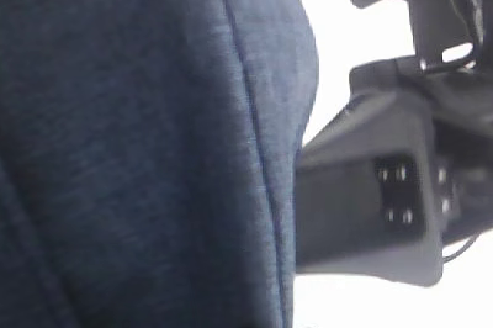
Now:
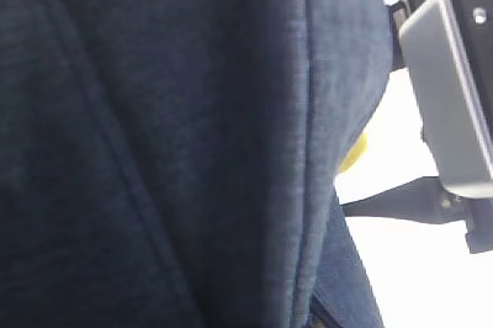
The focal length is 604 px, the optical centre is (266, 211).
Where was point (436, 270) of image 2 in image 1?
[350, 311]
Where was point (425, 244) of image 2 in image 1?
[340, 285]
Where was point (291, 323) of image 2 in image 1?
moved
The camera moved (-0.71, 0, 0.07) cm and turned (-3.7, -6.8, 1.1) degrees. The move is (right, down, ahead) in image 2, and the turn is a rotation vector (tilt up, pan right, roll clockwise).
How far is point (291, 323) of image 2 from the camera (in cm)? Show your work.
In image 1: it moved, so can't triangulate
Depth by eye ≈ 10.7 cm
